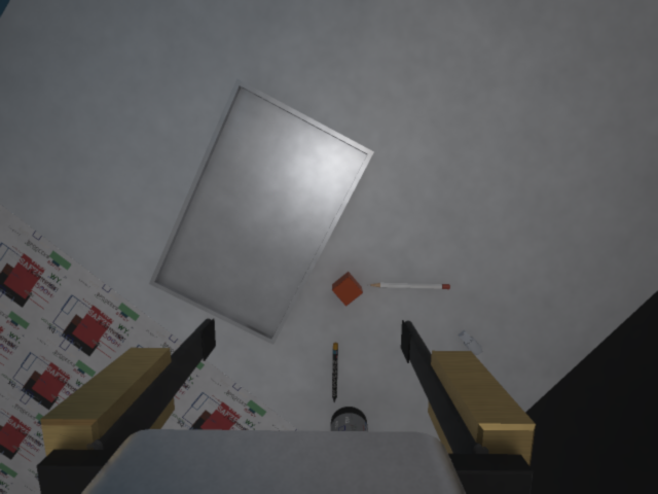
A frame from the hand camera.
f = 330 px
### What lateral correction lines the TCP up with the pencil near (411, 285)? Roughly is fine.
Roughly 12 centimeters to the right.

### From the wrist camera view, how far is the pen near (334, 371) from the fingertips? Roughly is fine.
About 35 centimeters straight-line.

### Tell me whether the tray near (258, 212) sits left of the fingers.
Yep

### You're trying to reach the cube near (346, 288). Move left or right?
From what I can see, right.

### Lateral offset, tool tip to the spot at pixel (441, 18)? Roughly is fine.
Just about 15 centimeters to the right.

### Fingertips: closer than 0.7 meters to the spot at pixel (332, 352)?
Yep

